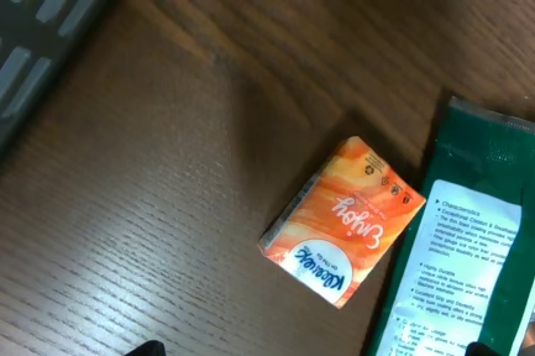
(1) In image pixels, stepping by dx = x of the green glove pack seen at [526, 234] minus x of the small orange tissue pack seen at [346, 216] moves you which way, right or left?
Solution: right
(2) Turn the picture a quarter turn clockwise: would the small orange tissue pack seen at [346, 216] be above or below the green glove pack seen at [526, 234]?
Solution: above
